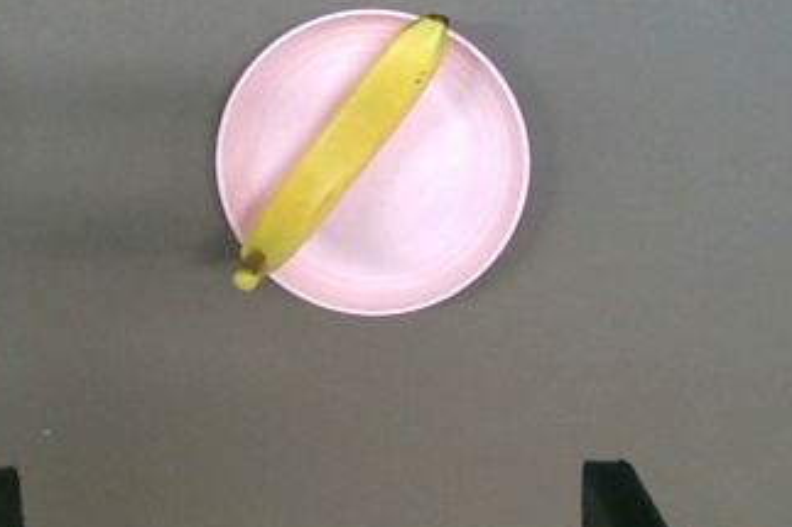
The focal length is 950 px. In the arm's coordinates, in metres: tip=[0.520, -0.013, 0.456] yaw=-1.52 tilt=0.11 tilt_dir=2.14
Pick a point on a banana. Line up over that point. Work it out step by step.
Banana: at (373, 109)
Going straight down, the gripper lands at: (407, 116)
Error right in the image ≈ -0.020 m
Error up in the image ≈ 0.005 m
Image right, in the arm's axes = (cos(yaw), sin(yaw)) = (cos(-1.52), sin(-1.52)) = (0.051, -0.999)
Image up, in the arm's axes = (-sin(yaw), cos(yaw)) = (0.999, 0.051)
Move = error right × image right + error up × image up = -0.020 × (0.051, -0.999) + 0.005 × (0.999, 0.051) = (0.004, 0.020) m
New position = tip + move = (0.520, -0.013) + (0.004, 0.020) = (0.524, 0.007) m
Distance to move = √(0.004² + 0.020²) = 0.02040 m
Lined up before moving (within 0.02 m)? 0.02040 ≥ 0.02, so no
